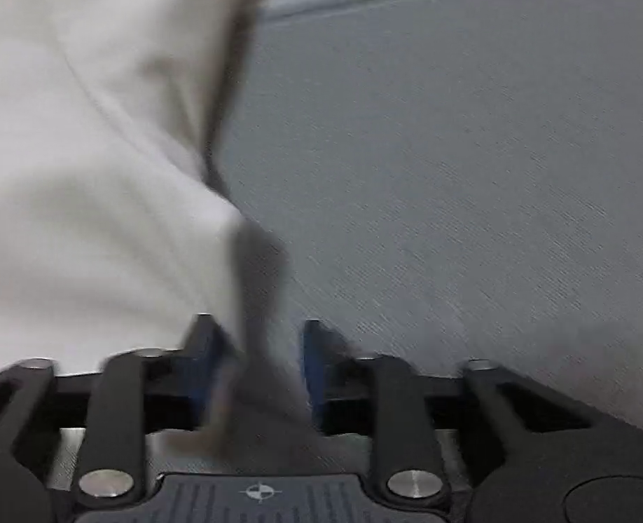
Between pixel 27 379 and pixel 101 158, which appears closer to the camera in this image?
pixel 27 379

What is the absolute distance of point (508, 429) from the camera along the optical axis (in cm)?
7.4

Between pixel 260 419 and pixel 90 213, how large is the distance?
9.1 centimetres

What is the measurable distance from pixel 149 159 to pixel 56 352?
2.70 inches

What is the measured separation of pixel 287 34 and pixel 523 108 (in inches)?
4.18

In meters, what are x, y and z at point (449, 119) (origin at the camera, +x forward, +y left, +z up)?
(0.196, -0.050, 0.054)

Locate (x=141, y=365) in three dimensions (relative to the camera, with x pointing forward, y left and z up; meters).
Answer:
(0.091, 0.032, -0.019)

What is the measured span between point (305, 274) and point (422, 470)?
128mm

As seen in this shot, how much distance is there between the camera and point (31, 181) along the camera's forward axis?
158mm

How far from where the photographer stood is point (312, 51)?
212mm

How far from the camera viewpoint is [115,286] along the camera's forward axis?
0.15 metres

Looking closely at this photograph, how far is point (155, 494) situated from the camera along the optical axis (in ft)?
0.19

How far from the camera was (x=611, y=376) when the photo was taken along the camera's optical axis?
16.4cm

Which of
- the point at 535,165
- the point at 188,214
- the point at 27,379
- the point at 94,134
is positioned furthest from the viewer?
the point at 535,165

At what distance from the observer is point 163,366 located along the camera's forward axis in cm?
9.6

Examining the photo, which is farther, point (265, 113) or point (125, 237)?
point (265, 113)

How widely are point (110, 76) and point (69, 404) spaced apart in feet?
0.42

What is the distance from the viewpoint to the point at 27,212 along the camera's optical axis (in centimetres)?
16.0

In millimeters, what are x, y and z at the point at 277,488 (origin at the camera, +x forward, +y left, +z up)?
(62, 5, -28)

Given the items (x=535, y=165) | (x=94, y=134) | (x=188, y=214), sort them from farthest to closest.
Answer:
(x=535, y=165) > (x=94, y=134) > (x=188, y=214)

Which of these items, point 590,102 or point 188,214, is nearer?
point 188,214

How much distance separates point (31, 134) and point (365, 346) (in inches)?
5.57

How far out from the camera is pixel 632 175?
0.18 m
